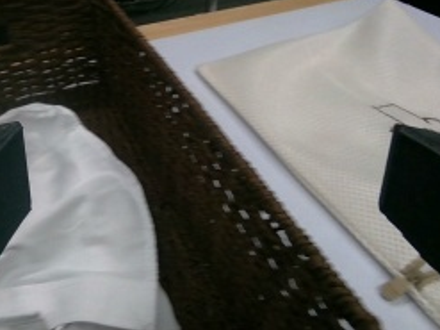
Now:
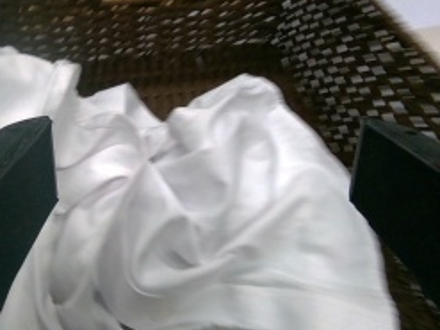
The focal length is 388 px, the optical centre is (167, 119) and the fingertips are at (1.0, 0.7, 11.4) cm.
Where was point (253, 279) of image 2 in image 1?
[35, 277]
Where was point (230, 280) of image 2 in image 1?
[10, 283]
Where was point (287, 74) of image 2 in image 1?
[112, 106]
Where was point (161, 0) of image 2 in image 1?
out of view
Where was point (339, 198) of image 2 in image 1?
[123, 194]
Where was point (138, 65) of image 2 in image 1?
out of view
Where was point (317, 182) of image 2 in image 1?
[102, 184]
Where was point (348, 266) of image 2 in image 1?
[124, 250]
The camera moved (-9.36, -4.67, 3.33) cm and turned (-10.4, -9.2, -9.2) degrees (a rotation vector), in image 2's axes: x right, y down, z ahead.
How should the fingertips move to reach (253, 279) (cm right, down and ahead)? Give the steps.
In image 1: (35, 277)
Lens distortion: small
Without the rotation = (35, 277) rotated by (10.4, 9.2, 9.2) degrees = (90, 179)
Shift in x = 90 - 253 = -163 px
Pixels from centre = 90 - 167 = -77 px
Depth = (focal length × move right - pixels from centre × move ahead) / shift = (388 × (-9.36) - (-77) × 3.33) / (-163) = (-3631.68 - (-256.41)) / (-163) = -3375.27 / (-163) = 20.7 cm
Right of the camera = (x - centre x) × depth / focal length = (253 - 167) × 20.7 / 388 = 4.6 cm
Down from the camera = (y - centre y) × depth / focal length = (279 - 119) × 20.7 / 388 = 8.5 cm
From the fingertips = (right, down, depth) - fingertips = (4.6, 8.5, 20.7) - (1.0, 0.7, 11.4) = (3.6, 7.8, 9.3) cm
Would the fingertips close on that exact spot? no
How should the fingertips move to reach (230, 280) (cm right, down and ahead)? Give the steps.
In image 1: (10, 283)
Lens distortion: small
Without the rotation = (10, 283) rotated by (10.4, 9.2, 9.2) degrees = (68, 180)
Shift in x = 68 - 230 = -162 px
Pixels from centre = 68 - 167 = -99 px
Depth = (focal length × move right - pixels from centre × move ahead) / shift = (388 × (-9.36) - (-99) × 3.33) / (-162) = (-3631.68 - (-329.67)) / (-162) = -3302.01 / (-162) = 20.4 cm
Right of the camera = (x - centre x) × depth / focal length = (230 - 167) × 20.4 / 388 = 3.3 cm
Down from the camera = (y - centre y) × depth / focal length = (280 - 119) × 20.4 / 388 = 8.5 cm
From the fingertips = (right, down, depth) - fingertips = (3.3, 8.5, 20.4) - (1.0, 0.7, 11.4) = (2.3, 7.8, 9.0) cm
Would the fingertips close on that exact spot? no
